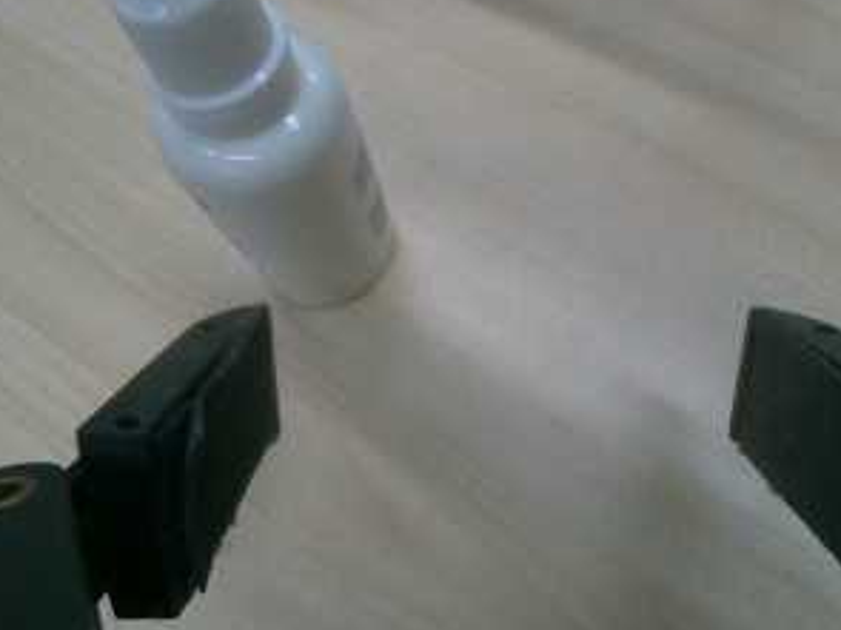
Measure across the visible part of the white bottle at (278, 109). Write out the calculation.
Actual span: about 2.9 cm
Opposite edges: (160, 152), (342, 86)
Span in the image = sqrt((342 - 160)^2 + (152 - 86)^2) = 194 px
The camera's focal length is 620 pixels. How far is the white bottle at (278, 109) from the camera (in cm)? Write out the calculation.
Depth = focal length * actual span / span in the image = 620 * 2.9 / 194 = 9.3 cm
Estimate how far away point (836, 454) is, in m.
0.074
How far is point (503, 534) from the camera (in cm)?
11.7
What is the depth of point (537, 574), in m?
0.115
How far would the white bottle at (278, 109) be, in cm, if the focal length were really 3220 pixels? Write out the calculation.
Depth = focal length * actual span / span in the image = 3220 * 2.9 / 194 = 48.1 cm
